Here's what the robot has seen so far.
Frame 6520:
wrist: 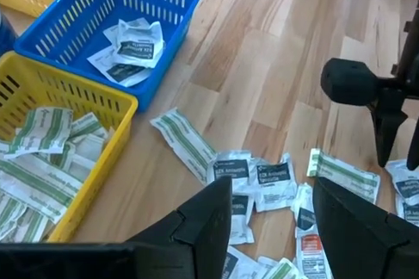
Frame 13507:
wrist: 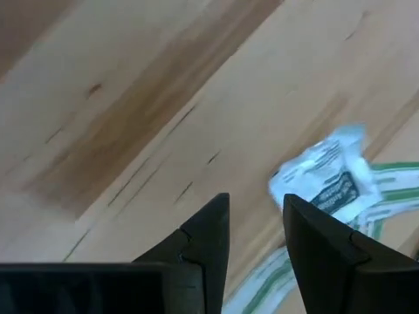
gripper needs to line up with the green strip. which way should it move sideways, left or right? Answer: right
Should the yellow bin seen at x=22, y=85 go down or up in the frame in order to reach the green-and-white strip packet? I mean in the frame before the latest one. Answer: down
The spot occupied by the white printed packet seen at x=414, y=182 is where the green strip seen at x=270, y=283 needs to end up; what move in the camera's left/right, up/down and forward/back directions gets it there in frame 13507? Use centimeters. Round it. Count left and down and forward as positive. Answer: (-9, -5, 2)
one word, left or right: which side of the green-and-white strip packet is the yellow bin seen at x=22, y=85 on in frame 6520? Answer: left
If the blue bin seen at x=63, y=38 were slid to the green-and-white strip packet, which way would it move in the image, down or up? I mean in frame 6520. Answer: down
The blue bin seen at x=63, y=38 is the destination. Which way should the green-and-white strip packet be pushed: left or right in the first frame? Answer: left
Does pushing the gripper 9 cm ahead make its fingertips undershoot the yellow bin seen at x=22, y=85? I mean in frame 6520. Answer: yes
